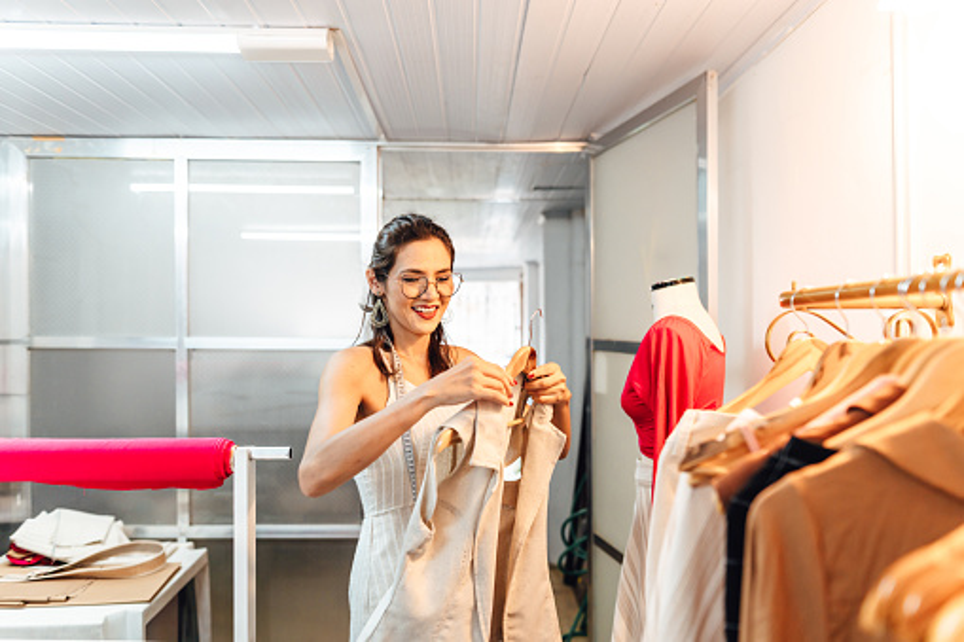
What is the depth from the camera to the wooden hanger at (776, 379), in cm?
98.8
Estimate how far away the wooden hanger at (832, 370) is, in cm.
80.0
